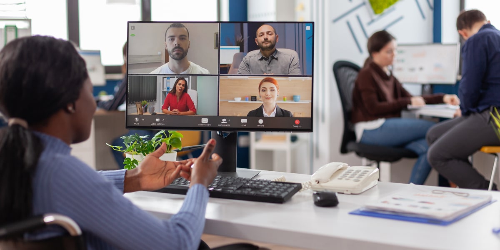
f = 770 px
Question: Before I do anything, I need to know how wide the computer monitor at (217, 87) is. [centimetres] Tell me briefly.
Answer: Side to side, the width of the computer monitor at (217, 87) is about 55 centimeters.

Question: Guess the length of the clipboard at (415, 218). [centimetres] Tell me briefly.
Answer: Physically, the clipboard at (415, 218) is about 34 centimeters in length.

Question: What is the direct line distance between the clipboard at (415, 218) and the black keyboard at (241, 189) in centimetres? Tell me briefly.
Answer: distance from the clipboard at (415, 218) to the black keyboard at (241, 189) is roughly 47 centimeters

